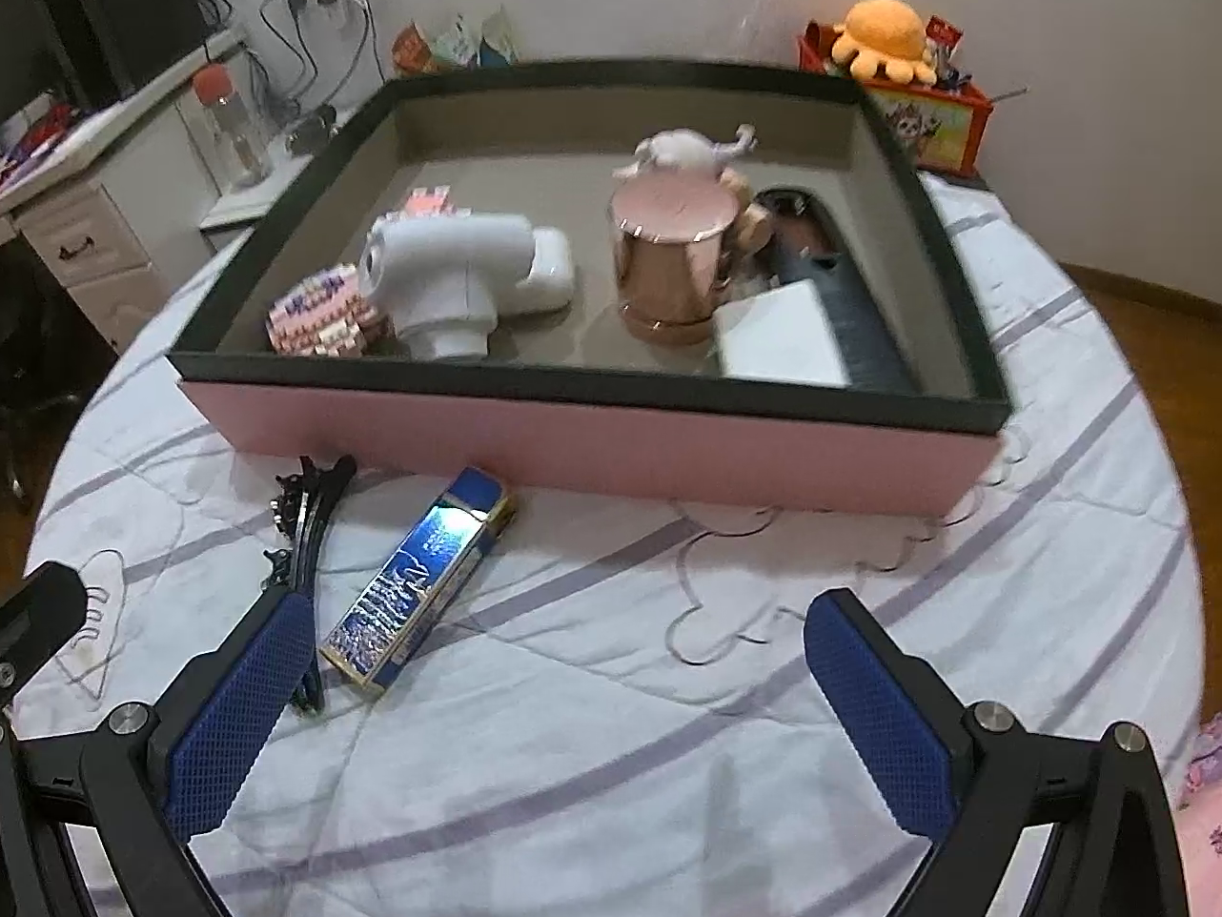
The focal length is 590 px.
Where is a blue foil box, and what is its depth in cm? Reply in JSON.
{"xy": [419, 585], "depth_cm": 17.1}
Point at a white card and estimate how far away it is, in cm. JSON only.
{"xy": [782, 347], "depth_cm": 18.3}
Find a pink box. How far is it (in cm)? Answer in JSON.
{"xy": [596, 447], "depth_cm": 17.4}
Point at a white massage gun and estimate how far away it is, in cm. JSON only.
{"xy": [443, 280], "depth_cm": 19.8}
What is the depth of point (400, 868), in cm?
12.9
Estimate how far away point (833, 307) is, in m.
0.209
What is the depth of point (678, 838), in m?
0.128
